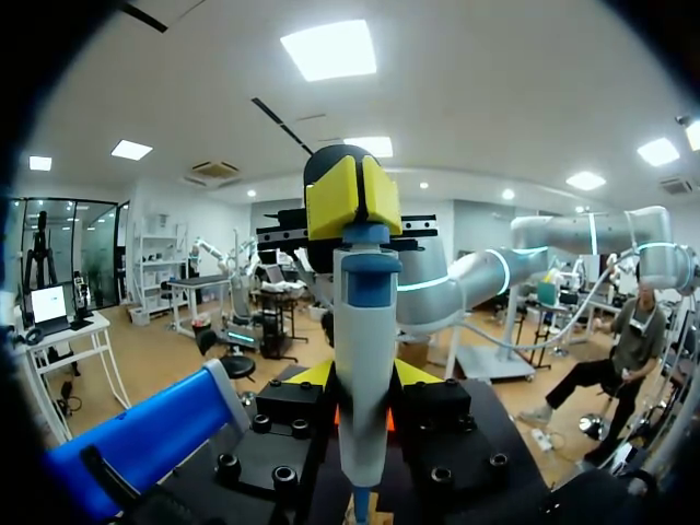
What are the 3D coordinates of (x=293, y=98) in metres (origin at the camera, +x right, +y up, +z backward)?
(-0.640, 1.659, -1.676)

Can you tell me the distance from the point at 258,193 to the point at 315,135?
3019 mm

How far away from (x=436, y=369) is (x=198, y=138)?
3950 millimetres

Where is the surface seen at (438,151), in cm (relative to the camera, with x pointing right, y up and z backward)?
(107.9, 171.7, -281.4)

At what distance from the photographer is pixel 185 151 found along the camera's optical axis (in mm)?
2228

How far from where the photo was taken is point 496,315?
408.1 cm

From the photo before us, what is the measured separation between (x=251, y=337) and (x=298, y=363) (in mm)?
633

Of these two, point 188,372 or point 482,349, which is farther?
point 482,349

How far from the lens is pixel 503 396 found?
1.542 meters

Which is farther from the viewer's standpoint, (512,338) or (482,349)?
(512,338)

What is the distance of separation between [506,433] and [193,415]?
0.615 m

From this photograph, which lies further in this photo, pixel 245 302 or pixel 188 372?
pixel 245 302

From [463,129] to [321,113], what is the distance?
1.594 metres

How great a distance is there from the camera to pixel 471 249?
503.3cm

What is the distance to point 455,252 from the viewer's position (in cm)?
510.1

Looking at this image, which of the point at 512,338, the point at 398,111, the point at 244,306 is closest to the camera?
the point at 398,111

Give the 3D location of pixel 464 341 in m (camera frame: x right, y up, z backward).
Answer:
(1.465, -0.968, -2.978)

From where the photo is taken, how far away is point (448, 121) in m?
2.004

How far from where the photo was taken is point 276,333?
262.5 cm

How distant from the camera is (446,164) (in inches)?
127.46

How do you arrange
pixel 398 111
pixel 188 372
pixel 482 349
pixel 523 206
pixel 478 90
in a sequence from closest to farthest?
pixel 478 90 → pixel 188 372 → pixel 398 111 → pixel 482 349 → pixel 523 206

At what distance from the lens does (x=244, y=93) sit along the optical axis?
1433 mm

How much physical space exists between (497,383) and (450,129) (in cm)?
275.9
